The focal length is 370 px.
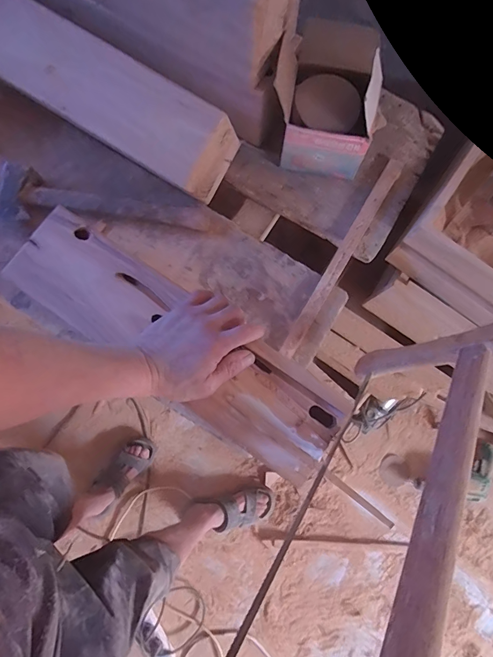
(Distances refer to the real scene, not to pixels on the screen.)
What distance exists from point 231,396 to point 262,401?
0.120 feet

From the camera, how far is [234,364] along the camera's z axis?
1.377 feet

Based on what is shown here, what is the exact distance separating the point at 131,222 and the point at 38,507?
0.47 meters

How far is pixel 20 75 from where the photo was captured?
576mm

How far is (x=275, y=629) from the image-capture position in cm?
111.0

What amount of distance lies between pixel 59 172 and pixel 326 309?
51.8 cm

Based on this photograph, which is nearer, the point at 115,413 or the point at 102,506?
the point at 102,506

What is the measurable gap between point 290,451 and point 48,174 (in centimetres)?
60.6

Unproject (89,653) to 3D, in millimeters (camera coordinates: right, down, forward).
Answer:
(-205, 425, 482)

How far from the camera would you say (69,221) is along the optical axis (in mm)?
492

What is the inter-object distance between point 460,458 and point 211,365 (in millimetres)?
241

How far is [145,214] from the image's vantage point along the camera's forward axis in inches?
23.95

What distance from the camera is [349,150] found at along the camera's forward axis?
0.57 metres

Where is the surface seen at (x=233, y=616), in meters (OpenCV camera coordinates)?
(-0.039, 0.877, 1.124)

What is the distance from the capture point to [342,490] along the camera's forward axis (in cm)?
120.3

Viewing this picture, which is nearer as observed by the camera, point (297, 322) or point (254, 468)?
point (297, 322)

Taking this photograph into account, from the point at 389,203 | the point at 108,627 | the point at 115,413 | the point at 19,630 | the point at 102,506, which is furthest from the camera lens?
the point at 115,413

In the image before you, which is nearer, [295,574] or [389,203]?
[389,203]

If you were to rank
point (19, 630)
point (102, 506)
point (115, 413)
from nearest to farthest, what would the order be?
point (19, 630), point (102, 506), point (115, 413)

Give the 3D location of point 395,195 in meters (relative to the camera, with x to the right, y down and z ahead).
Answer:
(0.255, -0.228, 0.641)

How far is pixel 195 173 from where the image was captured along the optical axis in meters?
0.55

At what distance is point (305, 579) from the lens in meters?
1.14

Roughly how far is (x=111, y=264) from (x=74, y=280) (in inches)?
1.97
